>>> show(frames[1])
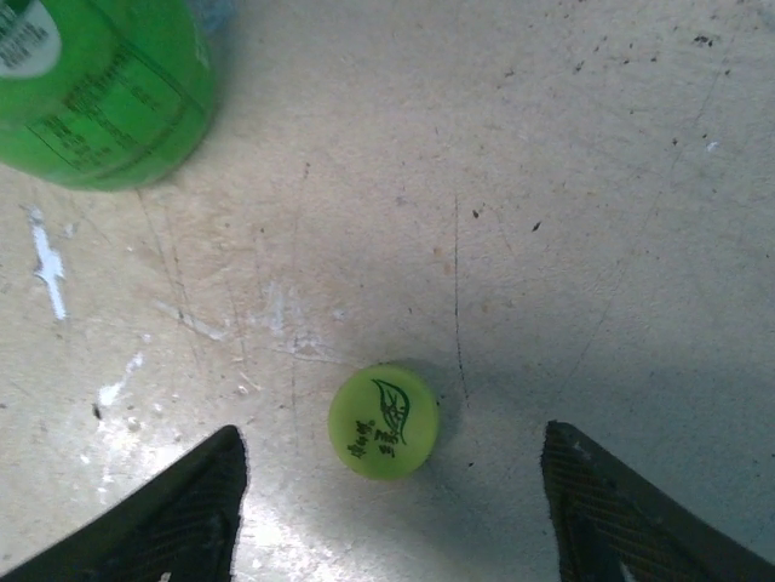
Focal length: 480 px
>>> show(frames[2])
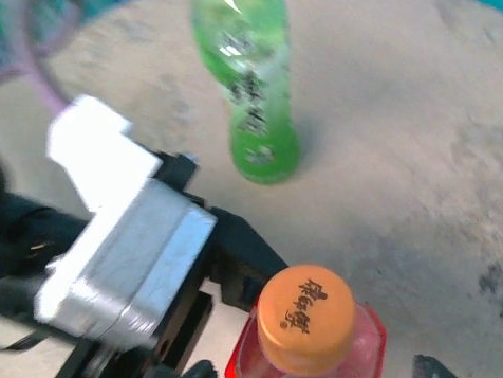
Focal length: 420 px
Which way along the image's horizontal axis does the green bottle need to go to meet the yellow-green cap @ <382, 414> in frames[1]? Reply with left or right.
Right.
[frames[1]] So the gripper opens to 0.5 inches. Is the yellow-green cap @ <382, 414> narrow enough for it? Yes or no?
No.
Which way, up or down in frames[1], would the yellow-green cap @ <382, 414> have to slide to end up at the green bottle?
Up.
